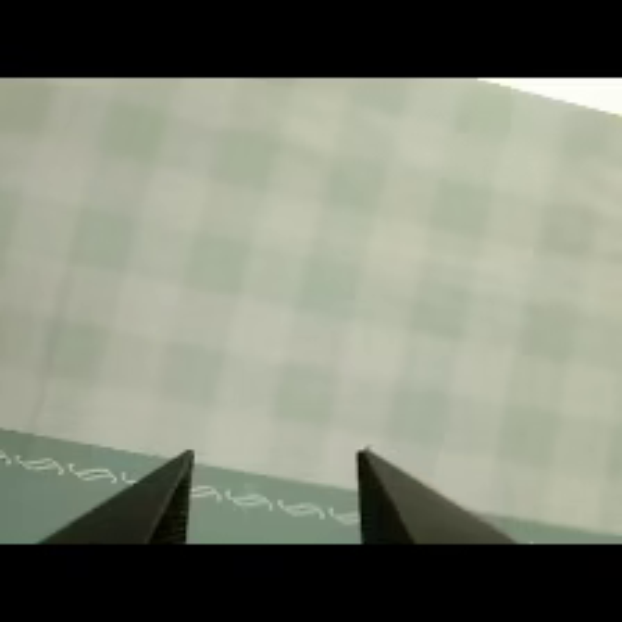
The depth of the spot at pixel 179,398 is 43.9 centimetres.
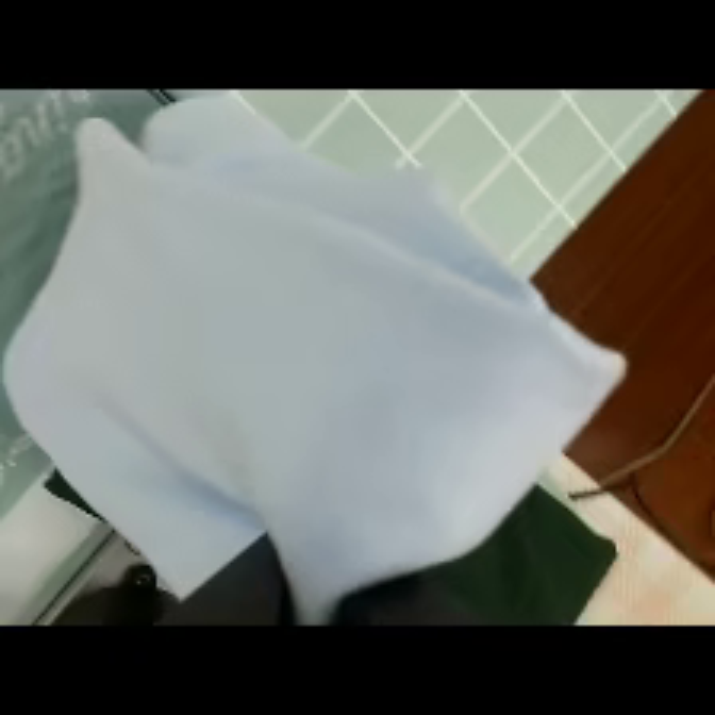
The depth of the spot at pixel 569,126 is 50.3 centimetres.
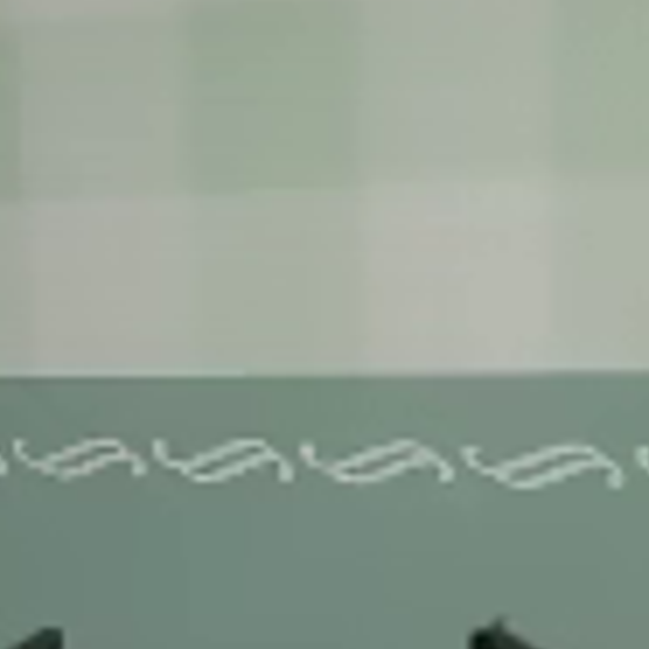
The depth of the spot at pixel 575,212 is 33.0 centimetres.
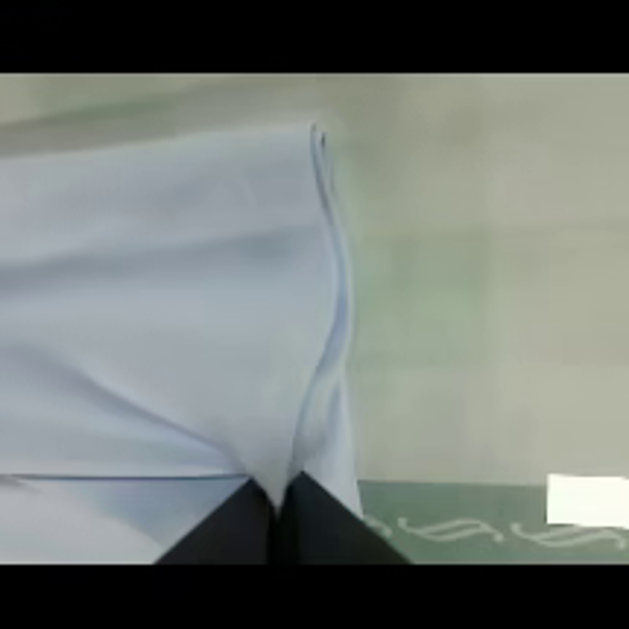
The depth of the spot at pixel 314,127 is 18.9 centimetres.
